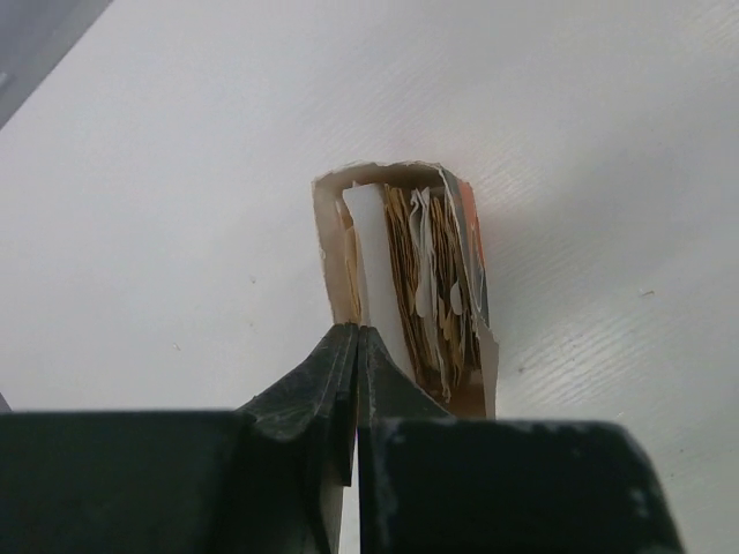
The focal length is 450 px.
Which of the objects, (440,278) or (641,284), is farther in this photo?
(641,284)

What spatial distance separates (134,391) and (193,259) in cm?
13.2

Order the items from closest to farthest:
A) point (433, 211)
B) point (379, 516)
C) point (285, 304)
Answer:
point (379, 516) → point (433, 211) → point (285, 304)

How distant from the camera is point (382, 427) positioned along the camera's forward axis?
34 mm

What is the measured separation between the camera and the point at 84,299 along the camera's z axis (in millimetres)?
385

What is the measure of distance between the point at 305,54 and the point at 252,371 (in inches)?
9.27

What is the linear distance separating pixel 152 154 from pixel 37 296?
0.577ft

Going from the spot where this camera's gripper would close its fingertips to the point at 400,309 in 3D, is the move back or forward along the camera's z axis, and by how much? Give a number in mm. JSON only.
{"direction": "forward", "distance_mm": 35}

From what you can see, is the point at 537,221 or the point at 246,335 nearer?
the point at 537,221

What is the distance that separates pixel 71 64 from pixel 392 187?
1.106ft

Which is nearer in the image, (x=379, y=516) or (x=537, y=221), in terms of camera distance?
(x=379, y=516)

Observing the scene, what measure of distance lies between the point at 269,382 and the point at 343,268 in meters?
0.194

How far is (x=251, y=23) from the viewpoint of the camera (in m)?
0.319

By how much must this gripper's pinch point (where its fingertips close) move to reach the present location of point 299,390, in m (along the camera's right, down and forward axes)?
(-0.010, 0.005, -0.061)

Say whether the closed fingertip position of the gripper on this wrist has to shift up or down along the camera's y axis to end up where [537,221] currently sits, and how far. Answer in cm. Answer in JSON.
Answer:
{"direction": "up", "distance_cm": 5.5}

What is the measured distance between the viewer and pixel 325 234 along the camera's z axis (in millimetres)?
186

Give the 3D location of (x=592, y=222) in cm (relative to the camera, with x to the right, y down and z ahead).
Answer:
(13.5, -3.7, 27.8)

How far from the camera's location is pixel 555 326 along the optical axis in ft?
0.954

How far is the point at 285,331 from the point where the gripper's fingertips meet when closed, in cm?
20.2

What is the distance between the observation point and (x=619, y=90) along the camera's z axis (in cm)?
26.6

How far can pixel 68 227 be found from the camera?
0.381 meters

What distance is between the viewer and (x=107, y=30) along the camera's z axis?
13.75 inches

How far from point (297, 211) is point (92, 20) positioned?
0.230m

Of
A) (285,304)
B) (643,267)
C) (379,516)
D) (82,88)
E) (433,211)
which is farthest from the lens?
(82,88)

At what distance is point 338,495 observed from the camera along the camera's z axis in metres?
0.086

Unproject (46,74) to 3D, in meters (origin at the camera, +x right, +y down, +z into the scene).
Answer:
(-0.273, -0.173, 0.373)

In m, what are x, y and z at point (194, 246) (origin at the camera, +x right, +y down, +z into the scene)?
(-0.140, -0.027, 0.352)
